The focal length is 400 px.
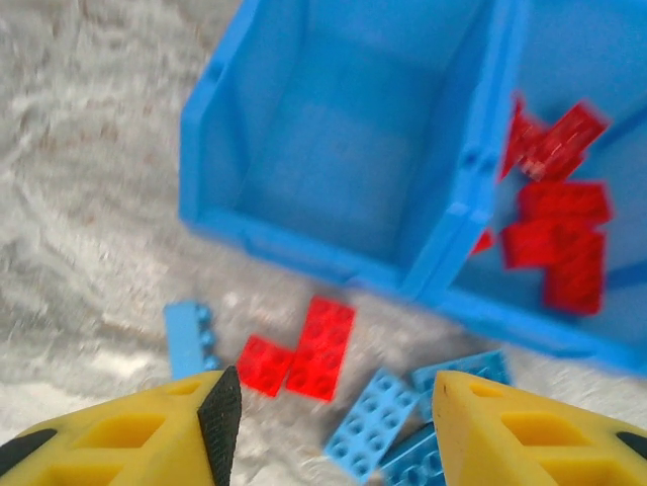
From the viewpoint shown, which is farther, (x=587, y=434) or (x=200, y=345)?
(x=200, y=345)

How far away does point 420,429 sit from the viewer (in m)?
0.261

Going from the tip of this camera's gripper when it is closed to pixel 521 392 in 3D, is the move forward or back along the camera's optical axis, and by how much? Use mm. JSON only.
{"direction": "back", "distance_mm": 17}

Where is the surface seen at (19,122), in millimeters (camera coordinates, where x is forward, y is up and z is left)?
(306, 95, 241)

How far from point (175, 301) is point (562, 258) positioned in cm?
28.4

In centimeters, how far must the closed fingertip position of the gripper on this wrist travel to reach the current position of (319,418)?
19.0

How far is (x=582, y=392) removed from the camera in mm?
288

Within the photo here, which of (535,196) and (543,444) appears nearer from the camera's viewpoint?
(543,444)

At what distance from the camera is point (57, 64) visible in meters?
0.325

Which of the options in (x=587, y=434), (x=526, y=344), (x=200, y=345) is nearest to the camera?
(x=587, y=434)

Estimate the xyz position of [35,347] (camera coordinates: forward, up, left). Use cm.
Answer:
(25.9, -6.9, 19.3)

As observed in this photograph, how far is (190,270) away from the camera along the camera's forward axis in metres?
0.285

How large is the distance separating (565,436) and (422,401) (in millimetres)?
204

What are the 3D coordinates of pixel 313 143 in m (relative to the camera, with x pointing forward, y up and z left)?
(0.323, 0.082, 0.012)

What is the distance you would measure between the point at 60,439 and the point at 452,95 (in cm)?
29.2

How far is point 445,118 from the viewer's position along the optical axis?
0.928 feet

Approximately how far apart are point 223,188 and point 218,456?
0.675 ft

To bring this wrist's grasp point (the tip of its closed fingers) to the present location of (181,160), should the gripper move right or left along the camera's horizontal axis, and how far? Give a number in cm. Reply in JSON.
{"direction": "left", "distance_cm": 8.1}

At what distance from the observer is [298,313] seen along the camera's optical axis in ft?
0.931

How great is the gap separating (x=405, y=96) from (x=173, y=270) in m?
0.240

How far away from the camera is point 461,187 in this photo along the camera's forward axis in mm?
200

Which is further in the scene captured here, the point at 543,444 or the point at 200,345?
the point at 200,345

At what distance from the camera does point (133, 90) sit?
325mm

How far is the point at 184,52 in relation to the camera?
0.341 metres

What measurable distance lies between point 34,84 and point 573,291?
0.448 meters

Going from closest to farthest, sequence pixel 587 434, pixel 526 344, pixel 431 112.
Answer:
pixel 587 434 → pixel 526 344 → pixel 431 112

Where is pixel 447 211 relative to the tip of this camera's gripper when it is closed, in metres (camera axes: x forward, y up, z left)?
(0.107, 0.051, -0.059)
